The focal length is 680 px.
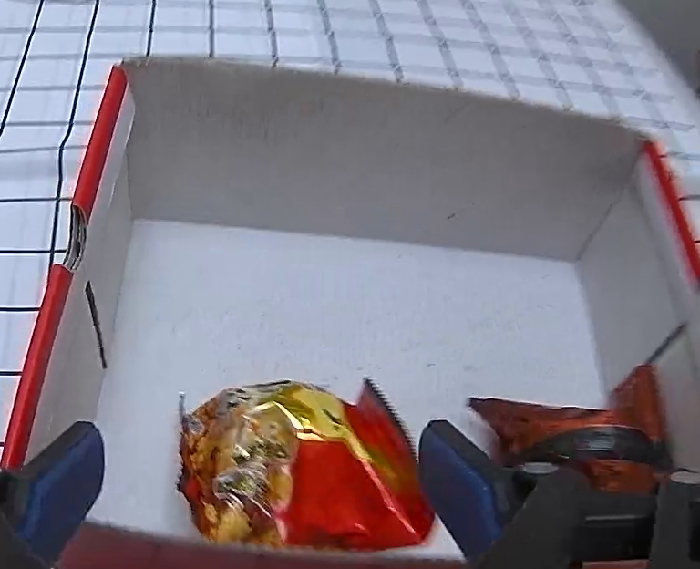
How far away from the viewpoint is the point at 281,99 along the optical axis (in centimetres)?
32.2

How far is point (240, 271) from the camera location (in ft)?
1.219

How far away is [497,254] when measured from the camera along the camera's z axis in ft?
1.362

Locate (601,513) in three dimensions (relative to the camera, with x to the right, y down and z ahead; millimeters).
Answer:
(37, 33, 91)

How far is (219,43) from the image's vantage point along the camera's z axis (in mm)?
494

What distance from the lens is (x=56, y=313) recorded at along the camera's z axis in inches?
8.56

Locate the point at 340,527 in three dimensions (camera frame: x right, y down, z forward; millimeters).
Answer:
(-2, 86, 233)

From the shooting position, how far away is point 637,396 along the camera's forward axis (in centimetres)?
31.8

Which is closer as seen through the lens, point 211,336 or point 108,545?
point 108,545

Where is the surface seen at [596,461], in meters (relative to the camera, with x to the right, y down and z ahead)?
(0.107, 0.075, 0.274)

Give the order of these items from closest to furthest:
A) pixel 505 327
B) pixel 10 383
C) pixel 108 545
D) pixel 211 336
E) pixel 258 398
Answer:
pixel 108 545 < pixel 258 398 < pixel 10 383 < pixel 211 336 < pixel 505 327

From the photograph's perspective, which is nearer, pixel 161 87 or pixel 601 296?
pixel 161 87

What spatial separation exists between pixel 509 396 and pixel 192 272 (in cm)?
18.4

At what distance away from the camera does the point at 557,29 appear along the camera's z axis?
0.610 metres

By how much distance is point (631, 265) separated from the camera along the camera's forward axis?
356 millimetres

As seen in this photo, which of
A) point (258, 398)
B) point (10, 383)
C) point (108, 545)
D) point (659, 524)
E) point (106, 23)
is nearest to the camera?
point (659, 524)

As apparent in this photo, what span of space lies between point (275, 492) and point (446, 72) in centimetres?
39.4

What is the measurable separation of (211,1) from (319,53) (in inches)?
4.31

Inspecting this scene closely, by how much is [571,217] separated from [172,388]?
0.245 metres

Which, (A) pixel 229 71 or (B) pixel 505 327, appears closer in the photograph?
(A) pixel 229 71

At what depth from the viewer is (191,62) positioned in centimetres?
30.2

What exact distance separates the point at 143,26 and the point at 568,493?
1.644 feet

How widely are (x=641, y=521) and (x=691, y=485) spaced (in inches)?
0.41
